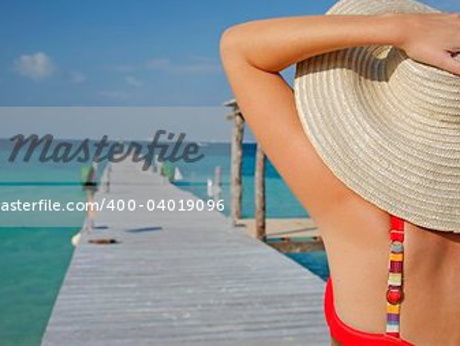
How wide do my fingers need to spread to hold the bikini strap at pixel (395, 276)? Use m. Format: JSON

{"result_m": 0.02}

